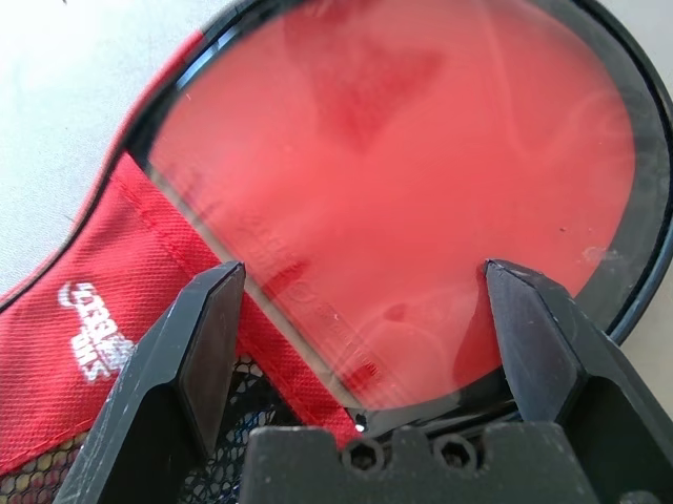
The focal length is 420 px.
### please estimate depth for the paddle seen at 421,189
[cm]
14.3 centimeters

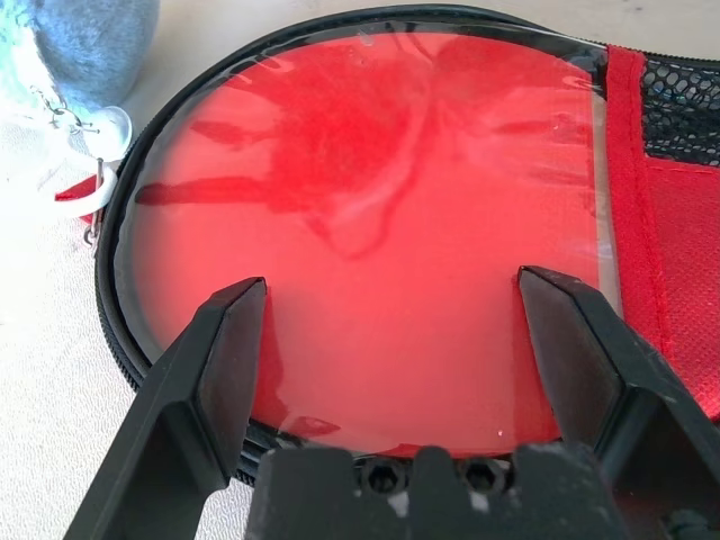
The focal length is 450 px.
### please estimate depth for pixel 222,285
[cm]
13.4 centimeters

